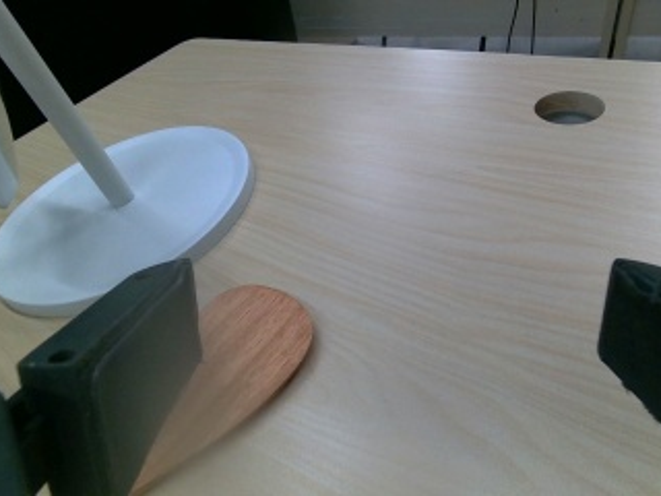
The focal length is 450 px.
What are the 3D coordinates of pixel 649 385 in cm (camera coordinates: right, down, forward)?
(5.5, 2.4, 7.4)

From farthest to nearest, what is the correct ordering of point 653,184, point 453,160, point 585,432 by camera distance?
1. point 453,160
2. point 653,184
3. point 585,432

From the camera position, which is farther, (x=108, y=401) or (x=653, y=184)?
(x=653, y=184)

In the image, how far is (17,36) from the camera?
275 millimetres

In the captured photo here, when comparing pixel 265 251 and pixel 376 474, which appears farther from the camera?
pixel 265 251

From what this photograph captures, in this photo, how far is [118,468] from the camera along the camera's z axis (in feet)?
0.22

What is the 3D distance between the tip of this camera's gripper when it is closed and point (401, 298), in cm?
13.4

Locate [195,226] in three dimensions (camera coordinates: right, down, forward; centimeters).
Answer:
(-9.2, -1.5, 31.5)

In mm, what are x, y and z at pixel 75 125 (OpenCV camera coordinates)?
(-172, -83, 314)

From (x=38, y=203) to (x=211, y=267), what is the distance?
0.20m

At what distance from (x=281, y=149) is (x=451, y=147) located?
0.461 ft

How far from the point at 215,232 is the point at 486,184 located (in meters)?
0.18

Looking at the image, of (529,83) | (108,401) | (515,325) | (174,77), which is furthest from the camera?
(174,77)

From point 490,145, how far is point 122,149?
321mm

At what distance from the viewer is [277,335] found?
235 millimetres

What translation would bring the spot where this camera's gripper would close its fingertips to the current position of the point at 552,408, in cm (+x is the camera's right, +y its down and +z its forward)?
(7.7, 6.1, 7.1)

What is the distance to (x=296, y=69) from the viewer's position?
49.6 cm

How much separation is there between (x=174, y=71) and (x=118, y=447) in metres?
0.59

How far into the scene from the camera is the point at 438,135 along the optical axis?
343 mm

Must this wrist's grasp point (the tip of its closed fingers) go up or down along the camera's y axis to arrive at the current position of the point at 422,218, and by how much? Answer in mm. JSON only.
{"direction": "up", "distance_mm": 25}

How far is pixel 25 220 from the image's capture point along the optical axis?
14.72 inches

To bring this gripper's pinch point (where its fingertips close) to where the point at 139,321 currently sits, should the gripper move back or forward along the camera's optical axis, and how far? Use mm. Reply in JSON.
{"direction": "back", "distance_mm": 38}

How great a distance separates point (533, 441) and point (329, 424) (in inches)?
3.41

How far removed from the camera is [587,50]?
1237mm

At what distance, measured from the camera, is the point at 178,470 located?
8.09 inches

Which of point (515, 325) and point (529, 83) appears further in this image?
point (529, 83)

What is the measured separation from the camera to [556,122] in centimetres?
33.2
